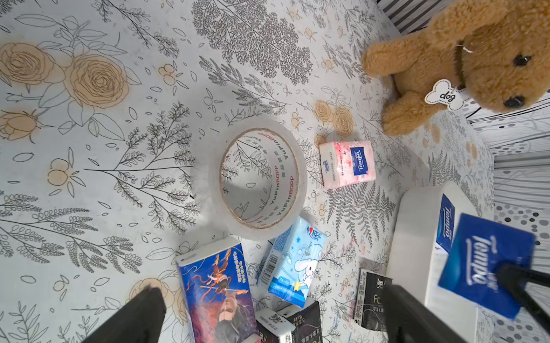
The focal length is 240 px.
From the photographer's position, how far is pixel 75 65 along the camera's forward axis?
6.52 inches

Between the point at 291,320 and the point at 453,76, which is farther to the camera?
the point at 453,76

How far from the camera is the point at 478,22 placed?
253 millimetres

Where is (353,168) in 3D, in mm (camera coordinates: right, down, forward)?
(96, -4, 293)

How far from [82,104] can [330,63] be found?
0.29 meters

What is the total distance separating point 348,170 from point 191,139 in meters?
0.18

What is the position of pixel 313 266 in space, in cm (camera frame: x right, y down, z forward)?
(3.9, 9.1, 24.8)

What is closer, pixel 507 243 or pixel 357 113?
pixel 507 243

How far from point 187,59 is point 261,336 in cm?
24.4

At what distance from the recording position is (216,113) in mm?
226

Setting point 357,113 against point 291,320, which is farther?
point 357,113

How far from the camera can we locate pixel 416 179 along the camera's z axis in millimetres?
438

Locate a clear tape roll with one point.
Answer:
[258,178]

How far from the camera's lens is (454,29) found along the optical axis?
25.9cm

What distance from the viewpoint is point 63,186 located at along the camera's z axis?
159mm

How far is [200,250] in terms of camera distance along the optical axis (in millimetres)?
197

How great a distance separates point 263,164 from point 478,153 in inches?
26.59

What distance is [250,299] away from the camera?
205 millimetres
